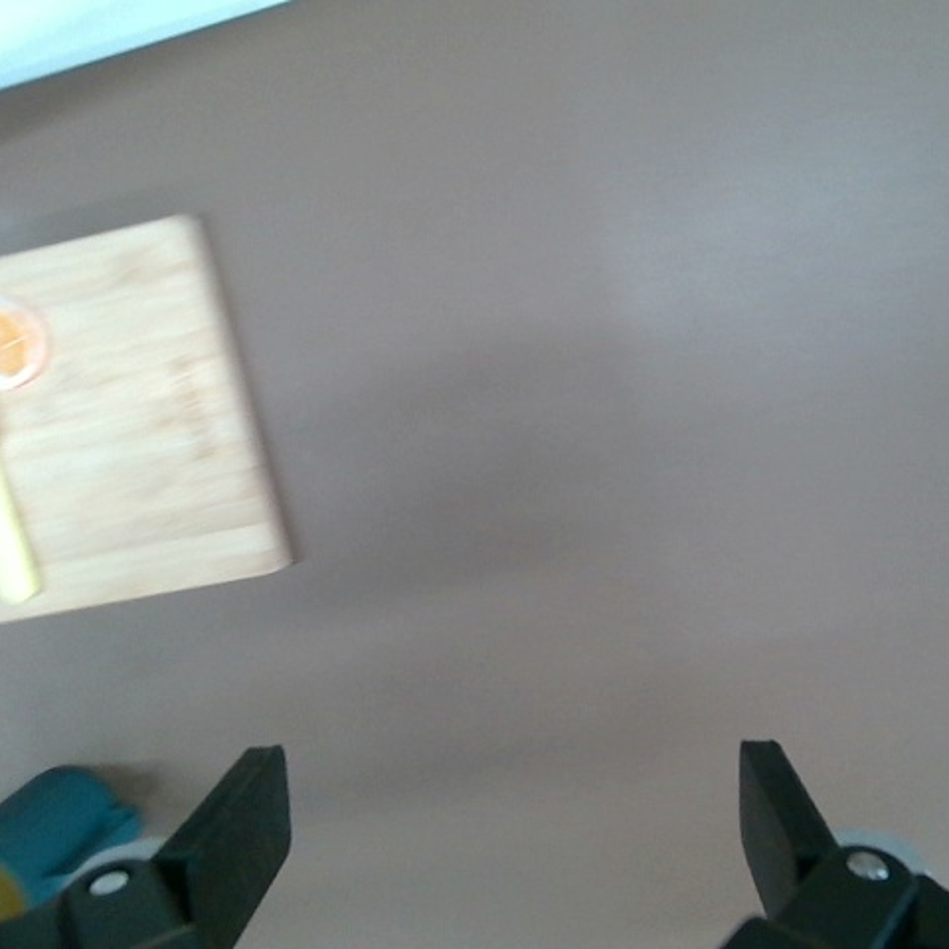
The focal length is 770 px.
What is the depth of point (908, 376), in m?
0.482
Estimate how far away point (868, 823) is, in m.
0.547
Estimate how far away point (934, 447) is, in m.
0.490
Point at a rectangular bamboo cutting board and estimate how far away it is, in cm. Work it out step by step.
Location: (129, 445)
Opposite edges: (44, 247), (110, 599)
Size in pixels = √((110 − 44)² + (599 − 247)²) = 358 px
True size ≈ 24.1 cm
Depth = focal length × true size ÷ size in pixels = 770 × 24.1 ÷ 358 = 51.8 cm
